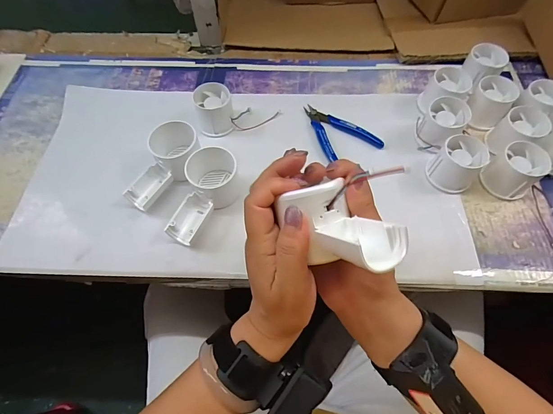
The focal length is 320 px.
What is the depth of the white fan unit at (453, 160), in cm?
40.5
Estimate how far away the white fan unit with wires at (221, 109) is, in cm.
46.3
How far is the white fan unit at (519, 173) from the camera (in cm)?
39.8
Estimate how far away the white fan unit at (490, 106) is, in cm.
45.3
